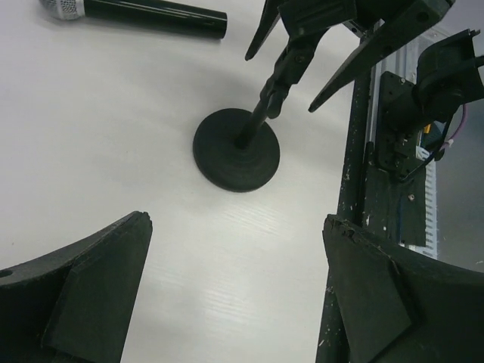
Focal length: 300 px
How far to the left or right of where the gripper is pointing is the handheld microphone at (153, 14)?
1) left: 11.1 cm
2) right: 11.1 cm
1
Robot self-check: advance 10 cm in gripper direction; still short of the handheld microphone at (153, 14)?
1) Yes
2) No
1
